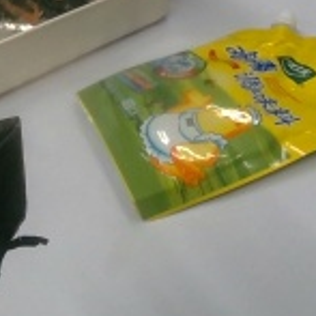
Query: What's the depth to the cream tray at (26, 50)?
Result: 35.9 cm
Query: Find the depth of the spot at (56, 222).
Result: 28.5 cm
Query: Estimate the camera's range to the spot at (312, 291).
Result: 24.0 cm
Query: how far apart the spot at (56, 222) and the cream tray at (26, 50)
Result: 14.9 cm
